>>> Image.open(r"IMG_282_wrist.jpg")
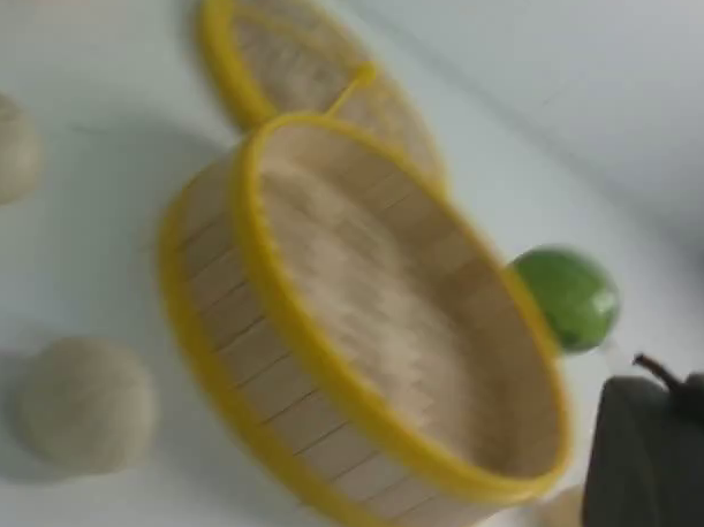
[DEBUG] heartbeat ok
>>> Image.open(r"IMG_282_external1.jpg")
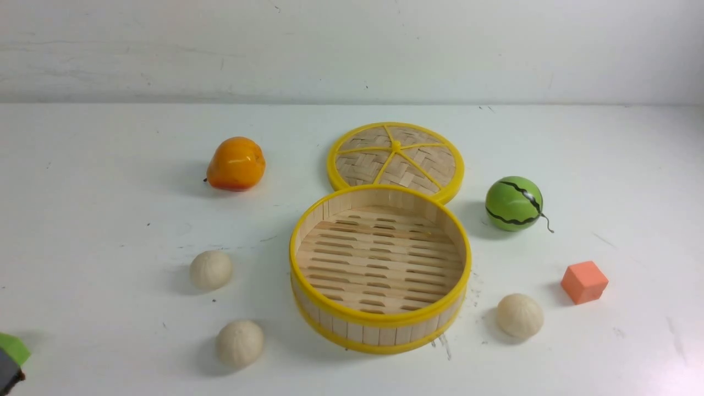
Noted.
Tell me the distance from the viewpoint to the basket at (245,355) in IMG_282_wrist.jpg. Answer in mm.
421
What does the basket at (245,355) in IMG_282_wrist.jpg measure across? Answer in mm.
191
